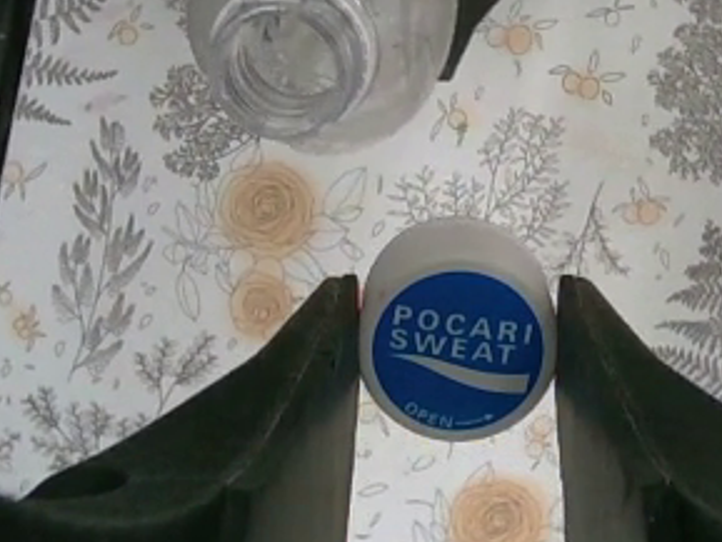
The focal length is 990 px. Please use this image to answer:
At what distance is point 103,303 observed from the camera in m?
0.42

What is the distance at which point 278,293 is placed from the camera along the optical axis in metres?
0.42

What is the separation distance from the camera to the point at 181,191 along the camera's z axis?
0.42 meters

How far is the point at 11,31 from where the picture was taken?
409mm

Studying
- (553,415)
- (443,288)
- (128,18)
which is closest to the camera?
(443,288)

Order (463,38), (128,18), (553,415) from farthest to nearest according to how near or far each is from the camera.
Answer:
1. (553,415)
2. (128,18)
3. (463,38)

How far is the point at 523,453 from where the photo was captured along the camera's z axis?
0.44m

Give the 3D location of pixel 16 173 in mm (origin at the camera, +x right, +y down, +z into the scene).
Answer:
(-139, -41, 415)

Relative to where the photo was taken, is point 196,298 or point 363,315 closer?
point 363,315

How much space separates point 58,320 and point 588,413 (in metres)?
0.35

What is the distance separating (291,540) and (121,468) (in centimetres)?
1.8

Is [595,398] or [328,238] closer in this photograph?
[595,398]

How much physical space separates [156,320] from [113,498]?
360 mm

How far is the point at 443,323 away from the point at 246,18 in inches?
3.17

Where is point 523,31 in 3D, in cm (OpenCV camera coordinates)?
(6.9, -10.2, 40.5)

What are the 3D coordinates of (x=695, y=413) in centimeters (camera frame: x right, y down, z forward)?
(3.2, 1.3, 9.1)

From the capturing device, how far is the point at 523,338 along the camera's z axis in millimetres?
137

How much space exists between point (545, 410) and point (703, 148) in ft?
0.44

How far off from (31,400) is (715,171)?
12.11 inches

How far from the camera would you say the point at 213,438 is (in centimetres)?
9.0

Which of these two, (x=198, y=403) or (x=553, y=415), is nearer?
(x=198, y=403)

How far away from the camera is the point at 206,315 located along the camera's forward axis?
42.6cm

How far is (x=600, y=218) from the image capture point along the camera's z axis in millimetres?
419
